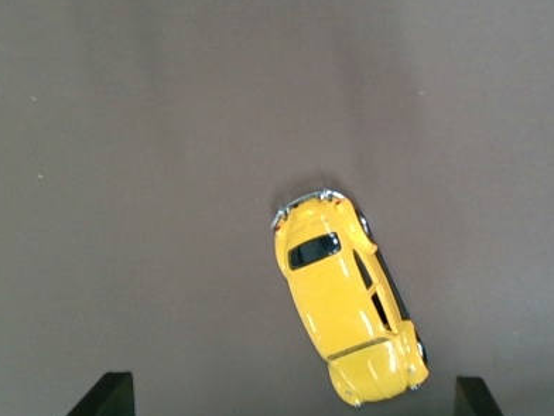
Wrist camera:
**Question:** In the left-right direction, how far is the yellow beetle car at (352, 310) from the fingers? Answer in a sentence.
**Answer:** The left/right displacement of the yellow beetle car at (352, 310) relative to the tool tip is 1.9cm right.

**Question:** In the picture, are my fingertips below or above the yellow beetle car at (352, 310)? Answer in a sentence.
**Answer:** In the picture, the fingertips are below the yellow beetle car at (352, 310).

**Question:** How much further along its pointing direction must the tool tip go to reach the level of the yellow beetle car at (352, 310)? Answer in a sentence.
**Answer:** The axial distance from the jaws to the yellow beetle car at (352, 310) is 8.8cm.

